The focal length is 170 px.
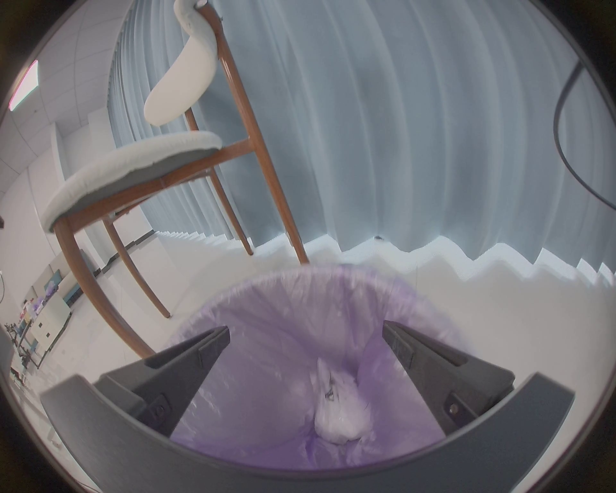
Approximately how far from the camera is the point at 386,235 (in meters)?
0.479

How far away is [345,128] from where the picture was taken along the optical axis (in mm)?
352

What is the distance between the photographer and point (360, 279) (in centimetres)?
12.5

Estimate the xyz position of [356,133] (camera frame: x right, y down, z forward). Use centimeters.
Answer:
(12.4, -28.7, 36.2)

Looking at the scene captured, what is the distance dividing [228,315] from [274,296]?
52mm

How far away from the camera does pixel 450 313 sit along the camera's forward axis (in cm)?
27.8

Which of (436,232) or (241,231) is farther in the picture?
(241,231)

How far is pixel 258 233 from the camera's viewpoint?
691 millimetres

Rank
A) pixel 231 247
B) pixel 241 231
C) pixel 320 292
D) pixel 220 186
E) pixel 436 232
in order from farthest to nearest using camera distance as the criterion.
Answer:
pixel 231 247 → pixel 241 231 → pixel 220 186 → pixel 436 232 → pixel 320 292

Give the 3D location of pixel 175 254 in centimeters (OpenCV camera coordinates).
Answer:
(-92.4, 5.6, 97.9)

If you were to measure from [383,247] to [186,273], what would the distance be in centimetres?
91.2

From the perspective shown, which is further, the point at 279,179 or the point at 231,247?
the point at 231,247

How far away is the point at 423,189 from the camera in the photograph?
1.103ft

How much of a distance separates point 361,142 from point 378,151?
54mm

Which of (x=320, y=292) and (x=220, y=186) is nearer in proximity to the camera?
(x=320, y=292)

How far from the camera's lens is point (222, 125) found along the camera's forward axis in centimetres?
46.8

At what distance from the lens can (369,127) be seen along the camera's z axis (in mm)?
344

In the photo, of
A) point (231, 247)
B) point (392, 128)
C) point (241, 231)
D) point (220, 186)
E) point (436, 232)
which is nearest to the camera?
point (392, 128)

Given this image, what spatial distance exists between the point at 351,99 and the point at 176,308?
88.4 centimetres

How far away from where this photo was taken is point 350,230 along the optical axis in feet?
1.661

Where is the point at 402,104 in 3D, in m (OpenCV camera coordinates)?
(0.186, -0.277, 0.233)

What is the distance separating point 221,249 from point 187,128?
60.4 centimetres

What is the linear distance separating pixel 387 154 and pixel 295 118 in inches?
10.98
